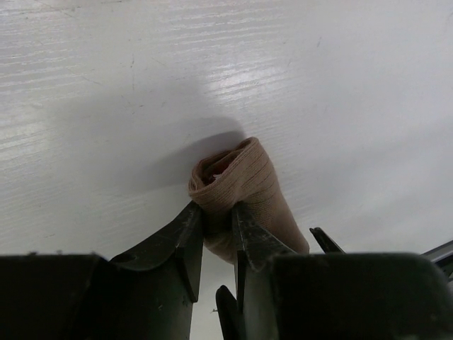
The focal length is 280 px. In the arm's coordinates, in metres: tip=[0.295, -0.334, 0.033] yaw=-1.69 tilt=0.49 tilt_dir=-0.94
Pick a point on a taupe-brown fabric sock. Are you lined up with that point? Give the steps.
Taupe-brown fabric sock: at (238, 175)
Going straight down, the gripper lands at: (217, 204)
Error right in the picture ~ 0.010 m
Error up in the picture ~ 0.018 m
Picture right, in the arm's axes = (cos(yaw), sin(yaw)) = (cos(-1.69), sin(-1.69)) = (-0.119, -0.993)
Picture up, in the arm's axes = (-sin(yaw), cos(yaw)) = (0.993, -0.119)
Move = error right * picture right + error up * picture up = 0.010 * (-0.119, -0.993) + 0.018 * (0.993, -0.119) = (0.017, -0.012) m
Target = tip + move = (0.295, -0.334) + (0.017, -0.012) = (0.312, -0.346) m
Length of the move = sqrt(0.017**2 + (-0.012)**2) = 0.021 m
Lined up (within 0.02 m)? 0.021 >= 0.02, so no
